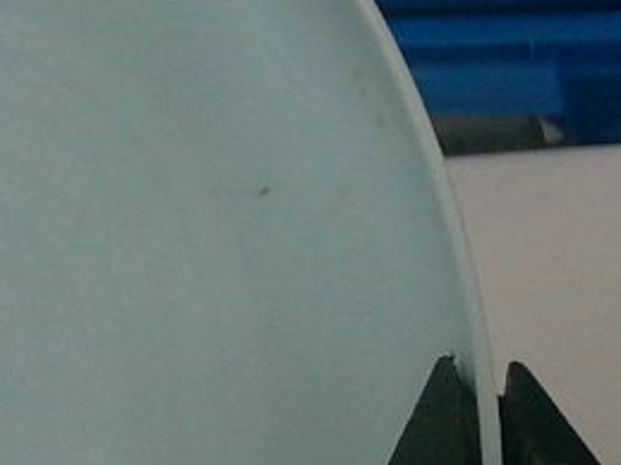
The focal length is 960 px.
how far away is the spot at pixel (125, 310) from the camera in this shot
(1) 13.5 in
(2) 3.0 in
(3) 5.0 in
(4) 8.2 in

3

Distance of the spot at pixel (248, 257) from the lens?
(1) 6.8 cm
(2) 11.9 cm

2

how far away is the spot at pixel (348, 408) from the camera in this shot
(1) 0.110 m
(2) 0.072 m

1

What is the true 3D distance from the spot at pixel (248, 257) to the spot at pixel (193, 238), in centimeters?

0.8 cm.

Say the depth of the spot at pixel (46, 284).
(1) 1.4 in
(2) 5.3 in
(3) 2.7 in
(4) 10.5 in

2

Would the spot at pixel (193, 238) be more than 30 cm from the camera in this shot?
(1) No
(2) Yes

1

